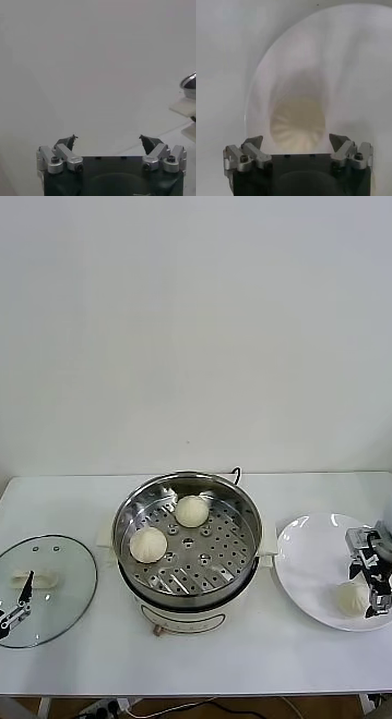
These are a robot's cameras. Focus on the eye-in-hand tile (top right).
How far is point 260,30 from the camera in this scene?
26.3 cm

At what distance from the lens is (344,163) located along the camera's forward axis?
153 mm

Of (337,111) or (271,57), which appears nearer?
(271,57)

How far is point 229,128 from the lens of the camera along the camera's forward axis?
269mm

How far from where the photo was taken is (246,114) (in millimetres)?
243

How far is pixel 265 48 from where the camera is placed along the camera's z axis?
0.26 m

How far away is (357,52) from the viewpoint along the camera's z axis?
0.26 metres

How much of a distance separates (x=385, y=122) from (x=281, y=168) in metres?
0.20

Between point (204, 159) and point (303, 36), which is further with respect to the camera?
point (204, 159)

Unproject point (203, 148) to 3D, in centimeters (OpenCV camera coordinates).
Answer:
(-14.1, 8.0, 27.0)

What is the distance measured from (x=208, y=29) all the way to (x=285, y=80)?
0.454 feet

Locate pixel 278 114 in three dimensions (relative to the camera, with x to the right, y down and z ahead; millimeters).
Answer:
(-22, 24, 249)

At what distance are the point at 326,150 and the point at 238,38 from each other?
21.7 centimetres

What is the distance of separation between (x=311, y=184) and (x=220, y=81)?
0.21m

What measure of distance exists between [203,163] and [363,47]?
0.30m

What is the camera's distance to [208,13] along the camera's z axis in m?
0.26

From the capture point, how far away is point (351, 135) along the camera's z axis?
0.889 feet

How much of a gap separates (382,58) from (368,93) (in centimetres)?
5.3

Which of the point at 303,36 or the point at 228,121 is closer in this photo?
the point at 303,36

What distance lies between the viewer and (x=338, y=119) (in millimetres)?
269

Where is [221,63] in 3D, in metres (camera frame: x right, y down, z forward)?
(-0.109, -0.052, 0.264)
